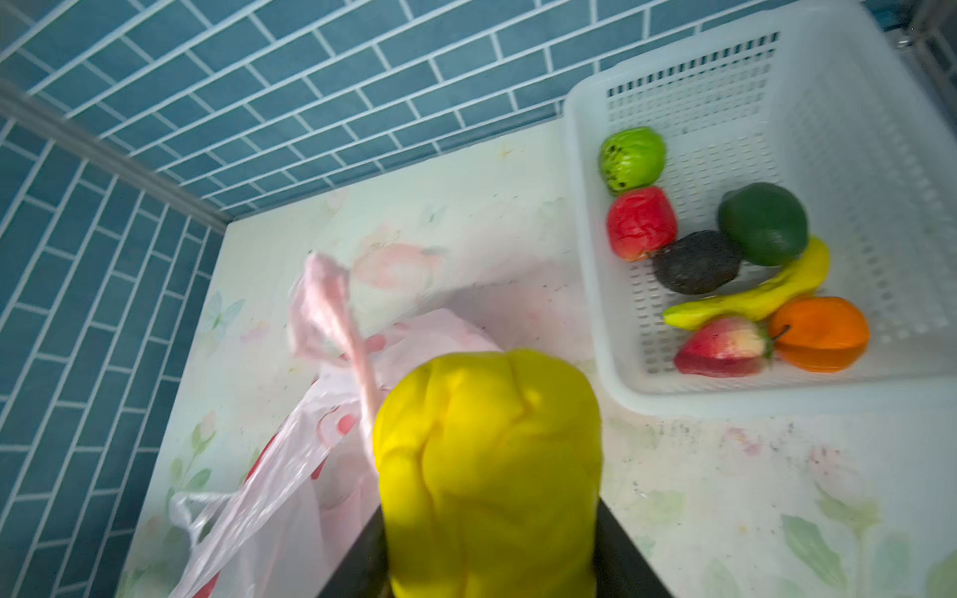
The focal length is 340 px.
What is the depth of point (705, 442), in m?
0.33
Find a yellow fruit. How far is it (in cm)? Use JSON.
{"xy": [486, 456], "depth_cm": 7.3}
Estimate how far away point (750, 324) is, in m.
0.29
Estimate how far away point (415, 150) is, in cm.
62.3
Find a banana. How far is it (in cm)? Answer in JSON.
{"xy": [766, 295], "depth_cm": 31.6}
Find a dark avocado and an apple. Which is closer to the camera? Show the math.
Dark avocado: pixel (696, 262), depth ≈ 32.8 cm
Apple: pixel (722, 346), depth ≈ 29.3 cm
Depths: 29.3 < 32.8
Answer: apple
